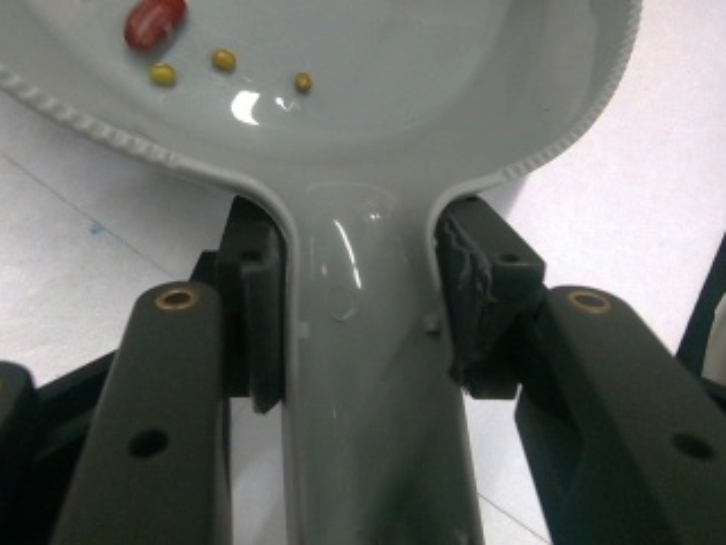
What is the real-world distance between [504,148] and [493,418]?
71 mm

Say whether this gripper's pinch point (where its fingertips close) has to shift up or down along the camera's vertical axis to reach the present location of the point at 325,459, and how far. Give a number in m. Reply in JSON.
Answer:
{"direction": "down", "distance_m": 0.035}

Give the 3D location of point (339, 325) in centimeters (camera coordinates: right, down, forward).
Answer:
(-0.4, 0.9, 8.7)

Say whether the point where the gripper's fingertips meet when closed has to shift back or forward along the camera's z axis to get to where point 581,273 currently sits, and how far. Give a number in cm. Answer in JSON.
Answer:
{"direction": "forward", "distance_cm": 4.6}

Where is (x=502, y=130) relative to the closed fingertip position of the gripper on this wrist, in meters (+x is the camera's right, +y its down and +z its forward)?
(0.036, -0.028, 0.009)

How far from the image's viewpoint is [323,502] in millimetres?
76

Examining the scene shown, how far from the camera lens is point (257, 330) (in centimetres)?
7.7

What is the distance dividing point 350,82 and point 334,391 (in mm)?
77

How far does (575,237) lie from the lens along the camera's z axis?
155mm

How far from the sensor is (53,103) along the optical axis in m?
0.071

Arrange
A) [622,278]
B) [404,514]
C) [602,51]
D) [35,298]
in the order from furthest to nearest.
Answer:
1. [622,278]
2. [602,51]
3. [35,298]
4. [404,514]

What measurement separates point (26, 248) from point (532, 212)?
0.434ft

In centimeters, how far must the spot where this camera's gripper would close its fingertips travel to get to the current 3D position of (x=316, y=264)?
1.8

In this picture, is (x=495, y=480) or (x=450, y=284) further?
(x=495, y=480)

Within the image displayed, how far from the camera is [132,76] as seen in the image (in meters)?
0.101

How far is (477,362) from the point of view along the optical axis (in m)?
0.084

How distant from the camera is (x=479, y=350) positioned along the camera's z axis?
0.083m

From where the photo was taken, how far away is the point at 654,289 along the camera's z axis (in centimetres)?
16.4

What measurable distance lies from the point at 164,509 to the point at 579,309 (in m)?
0.062

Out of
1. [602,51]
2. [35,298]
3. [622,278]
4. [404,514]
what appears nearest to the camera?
[404,514]

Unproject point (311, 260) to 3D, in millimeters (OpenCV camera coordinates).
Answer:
(-10, -2, 90)

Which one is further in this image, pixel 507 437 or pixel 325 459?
pixel 507 437

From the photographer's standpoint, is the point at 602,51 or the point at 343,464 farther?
the point at 602,51

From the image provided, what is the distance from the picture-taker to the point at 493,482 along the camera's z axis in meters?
0.133

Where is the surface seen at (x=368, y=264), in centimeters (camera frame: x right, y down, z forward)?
(0.1, -0.1, 9.1)

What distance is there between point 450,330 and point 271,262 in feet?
0.114

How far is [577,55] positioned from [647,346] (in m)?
0.086
